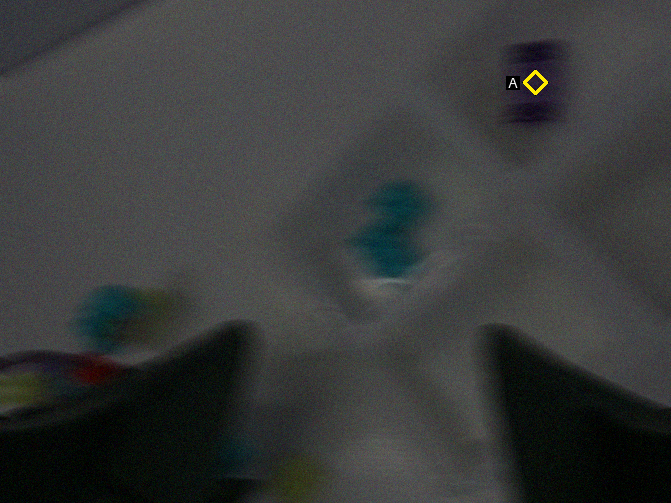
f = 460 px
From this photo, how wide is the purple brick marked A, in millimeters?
31 mm
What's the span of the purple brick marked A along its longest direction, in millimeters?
63 mm
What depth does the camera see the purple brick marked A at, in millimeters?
331 mm
